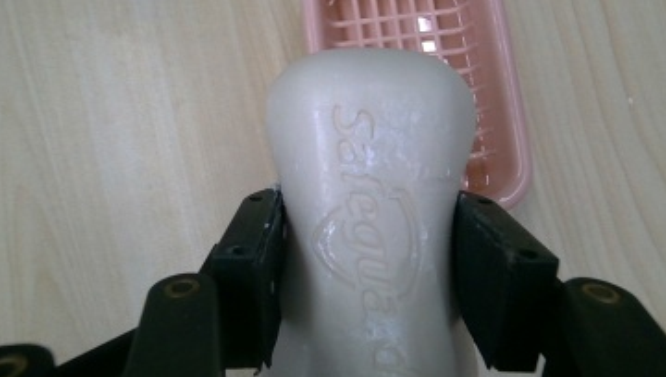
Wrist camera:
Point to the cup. I don't see any cup in this image.
Point (26, 156) nearer to the lens than point (528, 283)? True or false? false
